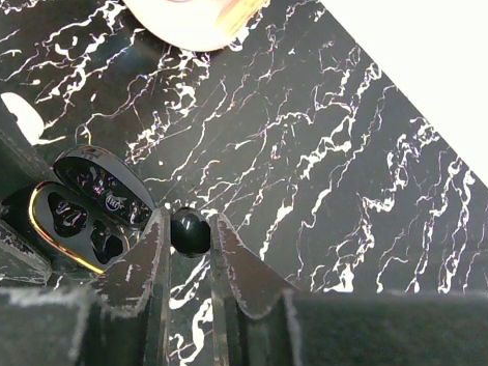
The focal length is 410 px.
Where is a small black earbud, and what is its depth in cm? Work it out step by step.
Pixel: (191, 236)
Opposite edges: (190, 208), (190, 257)
Size in the image = 257 - 208 = 49 px
True size ≈ 1.7 cm
Distance from the camera = focal length × true size / size in the image = 410 × 1.7 / 49 = 14.2 cm
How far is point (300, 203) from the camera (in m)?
0.524
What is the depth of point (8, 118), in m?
0.147
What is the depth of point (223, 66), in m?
0.531
